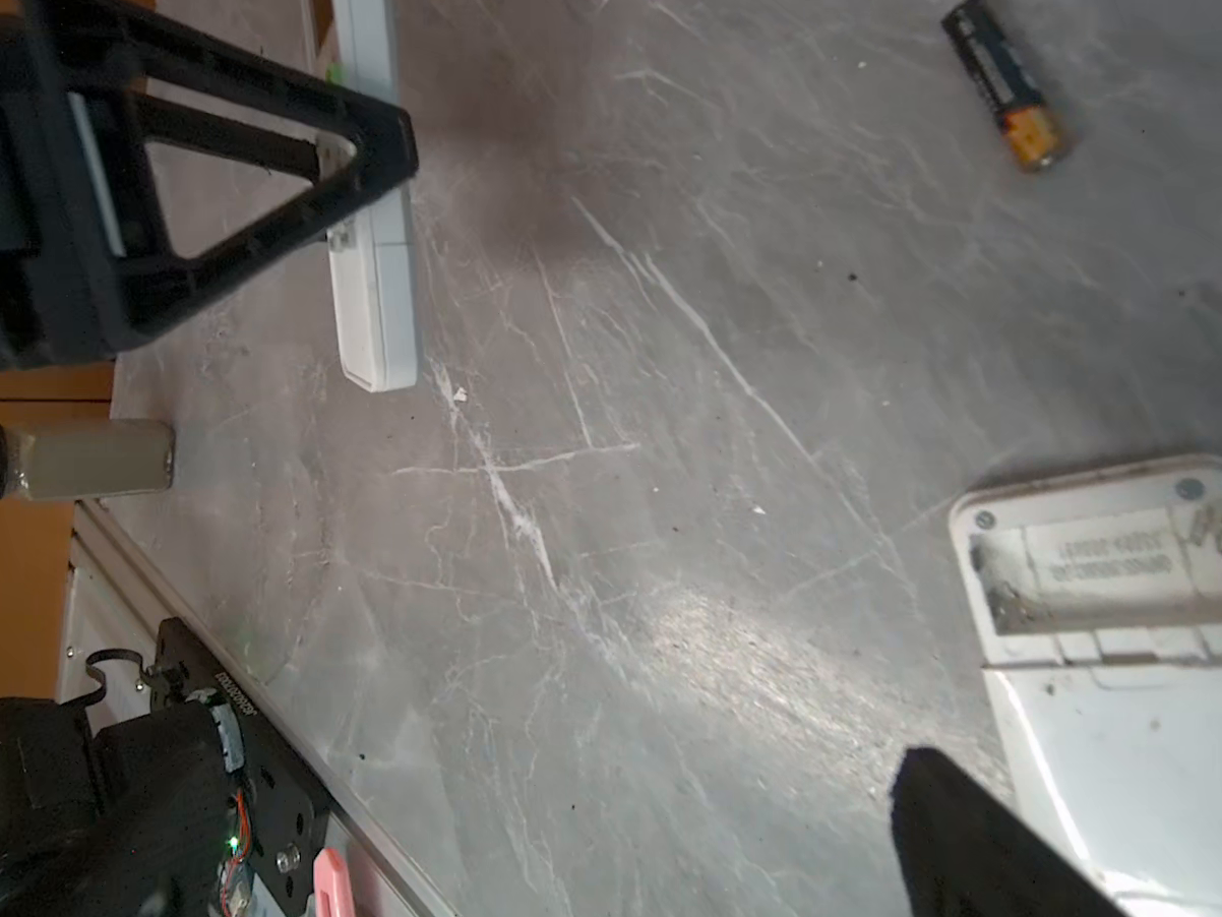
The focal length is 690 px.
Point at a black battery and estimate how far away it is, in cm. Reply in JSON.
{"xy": [1005, 82], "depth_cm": 16.1}
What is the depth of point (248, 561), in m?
0.407
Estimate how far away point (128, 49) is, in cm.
13.0
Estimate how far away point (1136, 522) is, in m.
0.143
